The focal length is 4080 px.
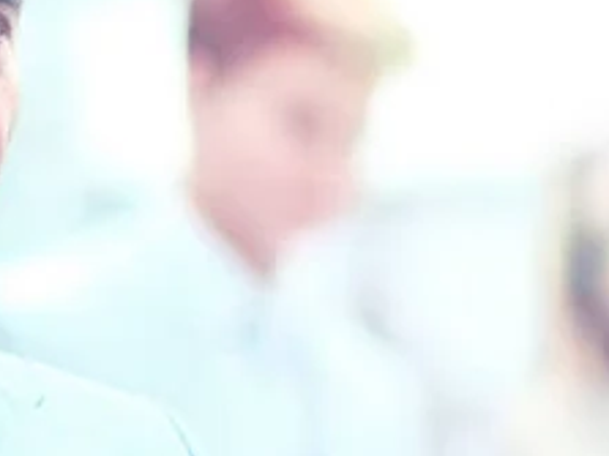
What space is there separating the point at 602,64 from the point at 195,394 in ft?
2.75

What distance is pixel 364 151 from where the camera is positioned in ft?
19.5

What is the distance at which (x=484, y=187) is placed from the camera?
6.03 m

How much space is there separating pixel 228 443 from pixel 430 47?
0.72 meters

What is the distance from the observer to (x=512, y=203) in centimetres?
602

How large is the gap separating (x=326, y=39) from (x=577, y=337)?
1.87 ft

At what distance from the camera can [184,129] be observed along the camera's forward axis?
593cm

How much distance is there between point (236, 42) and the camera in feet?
19.6

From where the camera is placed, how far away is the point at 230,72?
589cm

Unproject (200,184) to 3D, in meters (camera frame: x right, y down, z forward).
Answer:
(-0.15, -0.06, 5.88)

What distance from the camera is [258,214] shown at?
5.88m

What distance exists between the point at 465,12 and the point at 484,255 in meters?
0.36

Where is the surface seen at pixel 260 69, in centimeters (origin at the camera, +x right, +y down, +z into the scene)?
(-6, -23, 587)

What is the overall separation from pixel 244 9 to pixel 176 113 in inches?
9.5

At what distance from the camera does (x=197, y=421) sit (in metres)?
5.71

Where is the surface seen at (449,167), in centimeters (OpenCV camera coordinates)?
(21, -9, 602)

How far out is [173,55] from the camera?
236 inches

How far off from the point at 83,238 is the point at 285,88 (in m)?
0.38
